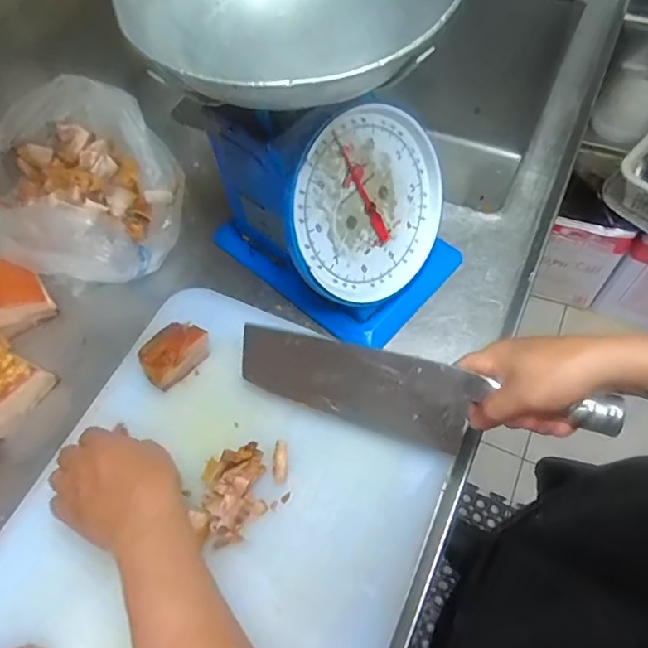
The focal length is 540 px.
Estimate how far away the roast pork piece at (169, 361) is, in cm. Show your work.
Edges: (146, 377), (203, 329)
Actual size ≈ 7.5 cm
Size in pixels = sqrt((203 - 146)^2 + (377 - 329)^2) = 75 px
Distance from the camera = focal length * actual size / size in pixels = 540 * 7.5 / 75 = 54.0 cm
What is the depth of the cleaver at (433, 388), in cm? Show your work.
Edges: (241, 362), (615, 437)
Actual size ≈ 34.3 cm
Size in pixels = sqrt((615 - 241)^2 + (437 - 362)^2) = 381 px
Distance from the camera = focal length * actual size / size in pixels = 540 * 34.3 / 381 = 48.6 cm
